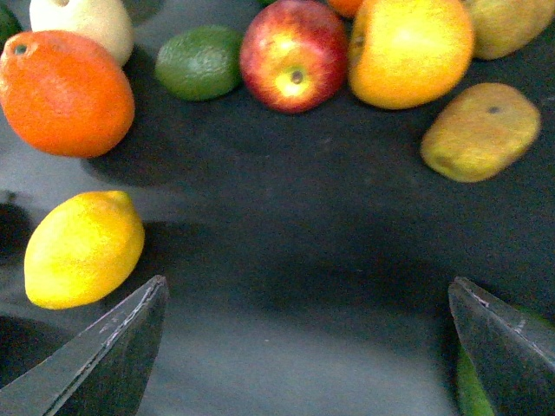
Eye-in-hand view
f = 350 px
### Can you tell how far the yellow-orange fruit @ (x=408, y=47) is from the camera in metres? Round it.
Somewhere near 0.21 m.

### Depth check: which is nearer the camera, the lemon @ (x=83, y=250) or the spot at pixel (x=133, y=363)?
The spot at pixel (x=133, y=363) is closest.

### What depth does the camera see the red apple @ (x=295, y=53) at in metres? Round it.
The red apple @ (x=295, y=53) sits about 0.23 m away.

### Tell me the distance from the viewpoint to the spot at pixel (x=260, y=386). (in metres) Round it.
It's about 0.21 m away.

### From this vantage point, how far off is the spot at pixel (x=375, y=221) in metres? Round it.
Its depth is about 0.24 m.

